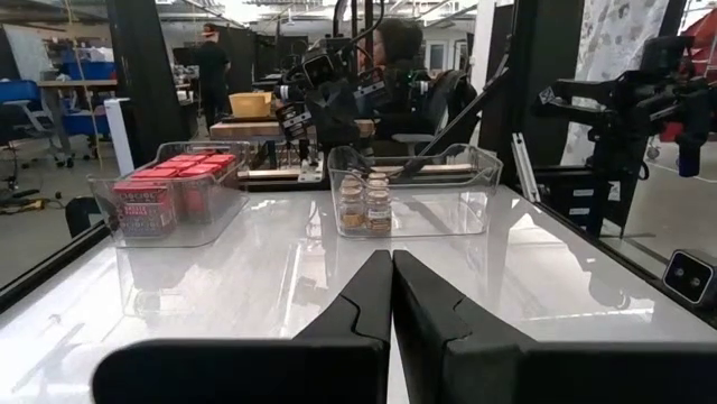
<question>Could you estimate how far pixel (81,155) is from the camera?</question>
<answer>Roughly 443.1 centimetres from the viewpoint.</answer>
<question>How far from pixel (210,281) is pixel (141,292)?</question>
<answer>I get 7.5 centimetres.</answer>
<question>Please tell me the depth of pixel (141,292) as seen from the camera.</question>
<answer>41.5 centimetres or so.</answer>
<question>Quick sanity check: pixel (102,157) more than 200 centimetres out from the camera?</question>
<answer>yes</answer>
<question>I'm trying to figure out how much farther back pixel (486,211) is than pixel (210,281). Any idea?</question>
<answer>Estimated 17.6 centimetres.</answer>
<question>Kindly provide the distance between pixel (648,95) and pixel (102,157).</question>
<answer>528.9 centimetres</answer>
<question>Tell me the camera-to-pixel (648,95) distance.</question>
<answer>Looks like 60.7 centimetres.</answer>
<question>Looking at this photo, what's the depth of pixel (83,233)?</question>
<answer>Roughly 53.3 centimetres.</answer>
